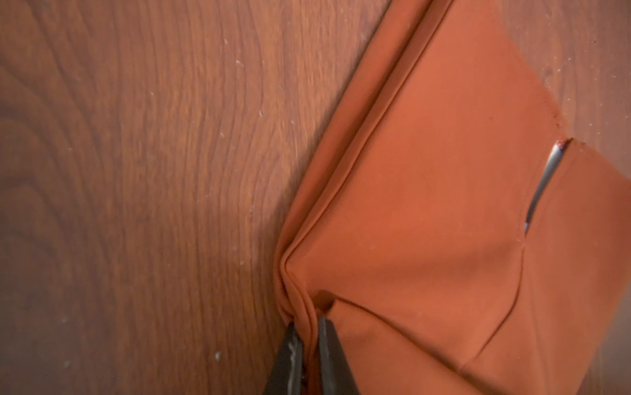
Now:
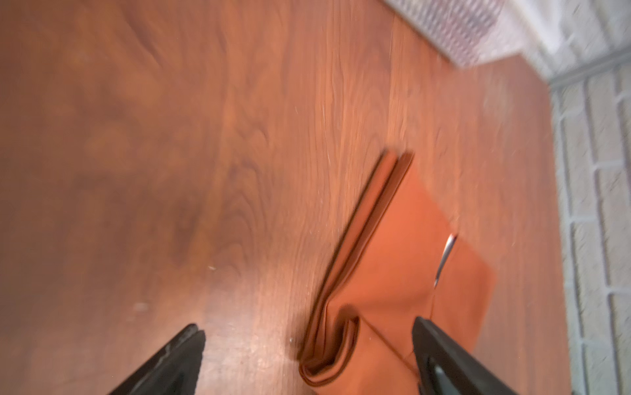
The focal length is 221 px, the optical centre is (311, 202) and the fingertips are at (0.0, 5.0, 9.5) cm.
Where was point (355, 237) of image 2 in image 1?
[345, 133]
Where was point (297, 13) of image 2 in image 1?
out of view
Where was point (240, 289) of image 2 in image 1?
[61, 283]
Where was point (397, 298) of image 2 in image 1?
[444, 256]
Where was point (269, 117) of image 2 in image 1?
out of view
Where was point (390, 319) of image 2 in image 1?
[428, 298]
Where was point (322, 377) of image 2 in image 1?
out of view
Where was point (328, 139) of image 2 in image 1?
out of view
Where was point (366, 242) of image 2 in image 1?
[370, 136]
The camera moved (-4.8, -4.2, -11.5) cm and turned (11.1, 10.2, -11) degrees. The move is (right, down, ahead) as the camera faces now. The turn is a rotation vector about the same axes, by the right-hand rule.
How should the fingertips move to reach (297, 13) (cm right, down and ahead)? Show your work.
In image 1: out of view, so can't triangulate
Depth by eye: about 21.8 cm
Right of the camera: about -1.3 cm
Down from the camera: about -17.5 cm
Offset = (right, down, depth) - fingertips = (-1.3, -17.5, 21.8) - (0.0, 5.0, 9.5) = (-1.3, -22.5, 12.3) cm
Between the fingers? no
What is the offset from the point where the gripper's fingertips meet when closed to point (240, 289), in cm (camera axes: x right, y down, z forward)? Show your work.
In image 1: (61, 283)
Lens distortion: small
Without the rotation = (61, 283) rotated by (-11.1, -10.2, 11) degrees = (-107, 293)
Shift in x = -107 - 240 = -347 px
Pixels from centre = -107 - 311 = -418 px
Depth = (focal length * move right - pixels from centre * move ahead) / shift = (221 * (-4.8) - (-418) * (-11.5)) / (-347) = (-1060.8 - 4807) / (-347) = -5867.8 / (-347) = 16.9 cm
Right of the camera: about -5.4 cm
Down from the camera: about 6.3 cm
Offset = (right, down, depth) - fingertips = (-5.4, 6.3, 16.9) - (0.0, 5.0, 9.5) = (-5.4, 1.3, 7.4) cm
Between the fingers? no
